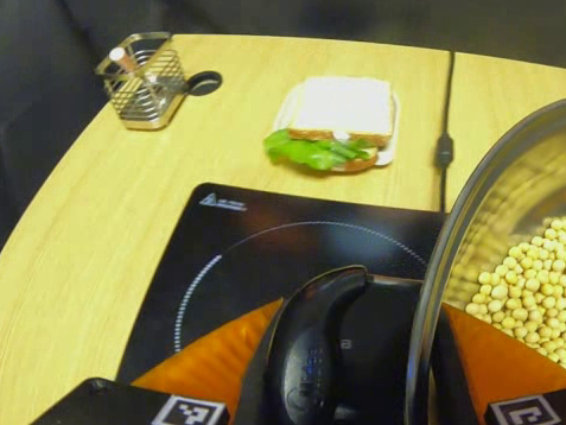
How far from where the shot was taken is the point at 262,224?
314mm

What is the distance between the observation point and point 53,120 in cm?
60.2

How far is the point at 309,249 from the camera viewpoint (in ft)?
0.969

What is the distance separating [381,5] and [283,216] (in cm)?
42.3

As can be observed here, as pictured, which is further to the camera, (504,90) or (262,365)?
(504,90)

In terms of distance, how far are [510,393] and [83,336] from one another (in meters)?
0.360

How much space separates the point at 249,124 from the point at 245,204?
174 millimetres

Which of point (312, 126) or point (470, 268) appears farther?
point (312, 126)

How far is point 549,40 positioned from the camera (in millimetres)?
422

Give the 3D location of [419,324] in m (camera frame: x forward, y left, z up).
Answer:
(0.107, -0.040, -0.041)

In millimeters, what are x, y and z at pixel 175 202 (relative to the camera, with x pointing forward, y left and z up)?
(399, 118, 9)

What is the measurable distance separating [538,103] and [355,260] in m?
0.375

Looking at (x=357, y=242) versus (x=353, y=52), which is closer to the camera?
(x=357, y=242)

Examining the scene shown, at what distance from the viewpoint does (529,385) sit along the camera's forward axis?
75 millimetres

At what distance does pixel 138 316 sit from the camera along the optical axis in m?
0.279

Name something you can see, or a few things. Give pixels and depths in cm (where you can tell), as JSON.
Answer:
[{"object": "wire basket", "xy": [144, 78]}, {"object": "induction cooktop", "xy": [260, 247], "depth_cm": 30.1}, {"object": "black cable", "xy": [445, 140]}, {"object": "black handle", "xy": [313, 366], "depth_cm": 10.6}, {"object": "small plate", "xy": [390, 135], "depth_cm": 40.1}]

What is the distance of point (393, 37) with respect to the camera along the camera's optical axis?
0.524 m

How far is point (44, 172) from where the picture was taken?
0.617 metres
